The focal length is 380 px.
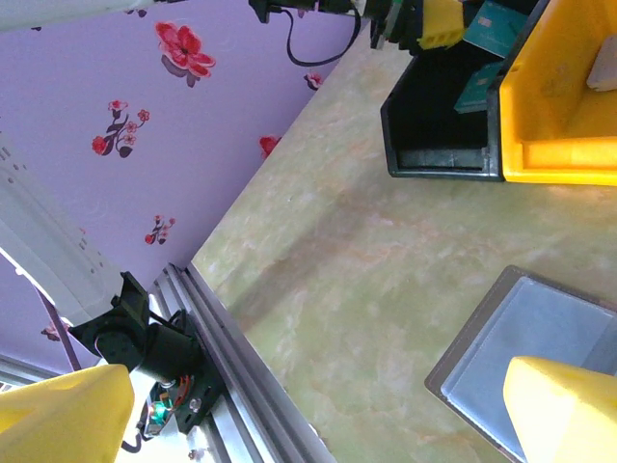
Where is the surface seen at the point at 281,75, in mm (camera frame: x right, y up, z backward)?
(-63, 328, -786)

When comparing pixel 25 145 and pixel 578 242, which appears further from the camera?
pixel 25 145

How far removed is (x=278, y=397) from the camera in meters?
0.356

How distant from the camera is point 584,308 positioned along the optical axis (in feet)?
0.695

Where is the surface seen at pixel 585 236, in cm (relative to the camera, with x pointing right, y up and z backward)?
(17.9, -0.3, -24.2)

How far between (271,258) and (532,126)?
0.335m

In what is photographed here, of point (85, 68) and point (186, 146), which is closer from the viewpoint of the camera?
point (85, 68)

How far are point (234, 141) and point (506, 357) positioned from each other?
2.180 ft

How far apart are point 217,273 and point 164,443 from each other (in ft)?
0.788

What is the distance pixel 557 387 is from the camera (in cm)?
7.5

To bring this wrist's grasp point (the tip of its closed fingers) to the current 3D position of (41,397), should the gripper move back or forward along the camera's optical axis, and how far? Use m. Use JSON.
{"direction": "back", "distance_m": 0.020}

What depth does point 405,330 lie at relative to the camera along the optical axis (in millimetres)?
297

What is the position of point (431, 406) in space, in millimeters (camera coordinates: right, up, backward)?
(81, -117, -250)

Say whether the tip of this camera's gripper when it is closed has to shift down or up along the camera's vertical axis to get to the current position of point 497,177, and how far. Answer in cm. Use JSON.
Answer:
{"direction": "up", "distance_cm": 7.8}

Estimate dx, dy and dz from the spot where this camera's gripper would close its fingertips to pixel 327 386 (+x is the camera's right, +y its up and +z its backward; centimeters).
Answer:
(1.2, -9.5, -22.6)

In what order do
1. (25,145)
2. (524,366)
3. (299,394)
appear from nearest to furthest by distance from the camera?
1. (524,366)
2. (299,394)
3. (25,145)

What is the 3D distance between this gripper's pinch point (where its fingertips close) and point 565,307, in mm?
195

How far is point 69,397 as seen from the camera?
73mm

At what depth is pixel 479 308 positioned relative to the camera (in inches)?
10.15

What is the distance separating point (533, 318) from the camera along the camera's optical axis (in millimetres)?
228

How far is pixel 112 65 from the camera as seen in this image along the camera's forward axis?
0.640 m

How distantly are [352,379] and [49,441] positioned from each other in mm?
265

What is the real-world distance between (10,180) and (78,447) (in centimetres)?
34.2

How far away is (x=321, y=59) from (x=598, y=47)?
1.993 ft

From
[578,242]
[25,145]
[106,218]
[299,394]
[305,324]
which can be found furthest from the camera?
[106,218]

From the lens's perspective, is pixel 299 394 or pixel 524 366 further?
pixel 299 394

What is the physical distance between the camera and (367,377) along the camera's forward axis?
297 mm
